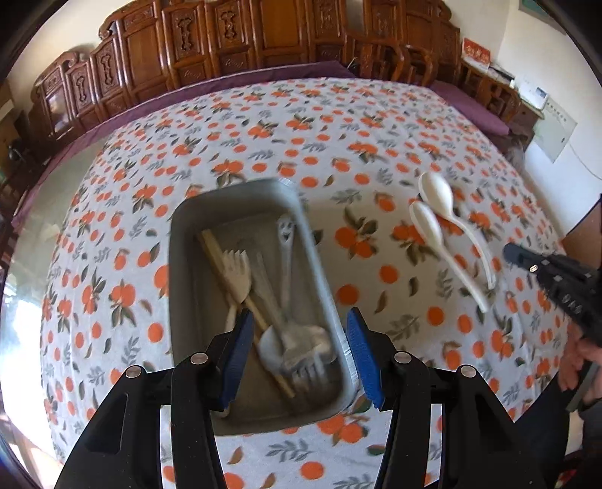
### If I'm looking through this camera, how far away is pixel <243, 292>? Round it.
Estimated at 21 centimeters.

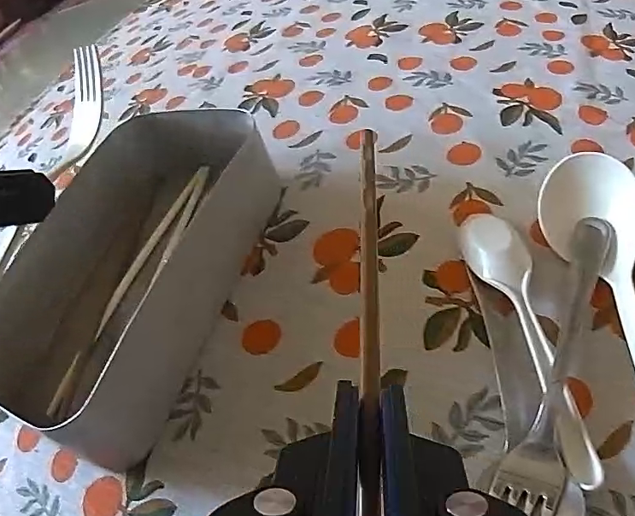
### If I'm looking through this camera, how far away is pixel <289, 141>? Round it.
Estimated at 36 centimeters.

